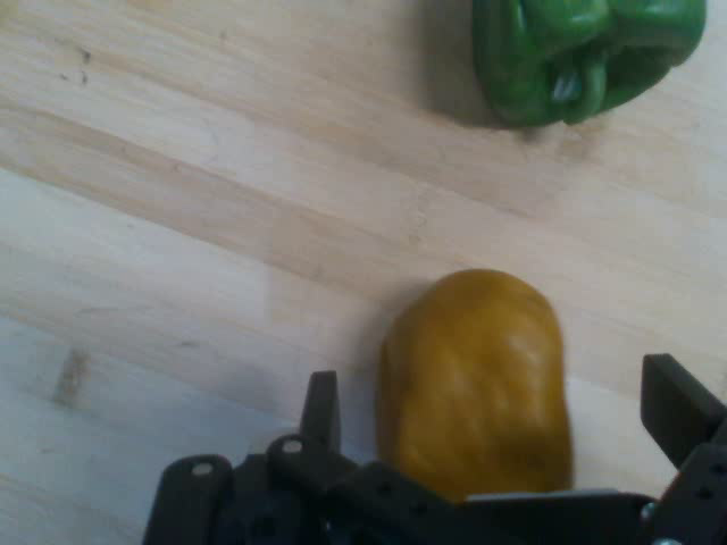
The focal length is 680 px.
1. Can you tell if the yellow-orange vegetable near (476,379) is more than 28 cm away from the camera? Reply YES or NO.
NO
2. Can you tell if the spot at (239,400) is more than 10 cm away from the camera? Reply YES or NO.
YES
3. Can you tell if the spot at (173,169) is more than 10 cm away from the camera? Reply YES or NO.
YES
